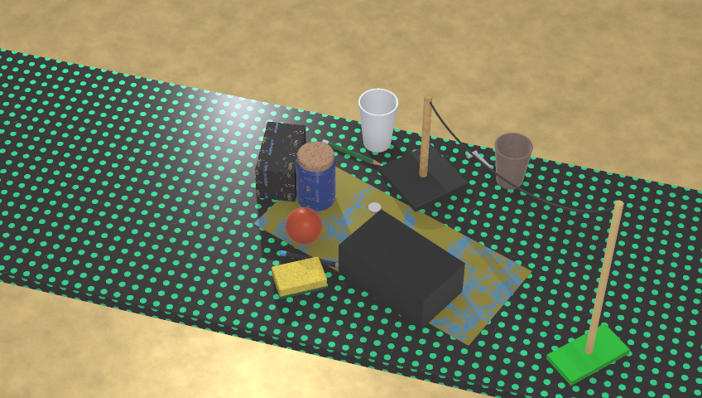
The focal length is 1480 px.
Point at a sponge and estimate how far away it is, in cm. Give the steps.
Pixel: (299, 277)
Opposite edges: (274, 283), (323, 271)
Size in pixels = √((323 - 274)² + (283 - 271)²) = 50 px
Physical size ≈ 8.8 cm
Depth = focal length × physical size / size in pixels = 1480 × 8.8 / 50 = 260.5 cm
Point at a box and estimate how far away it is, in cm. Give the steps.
Pixel: (401, 269)
Opposite edges: (351, 233), (450, 301)
Size in pixels = √((450 - 351)² + (301 - 233)²) = 120 px
Physical size ≈ 20.7 cm
Depth = focal length × physical size / size in pixels = 1480 × 20.7 / 120 = 255.3 cm
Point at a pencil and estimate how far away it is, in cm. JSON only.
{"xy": [352, 152], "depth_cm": 281.0}
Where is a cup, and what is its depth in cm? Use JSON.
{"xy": [512, 158], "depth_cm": 269.1}
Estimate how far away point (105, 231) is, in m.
2.679
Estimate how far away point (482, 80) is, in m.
3.924
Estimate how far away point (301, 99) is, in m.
3.868
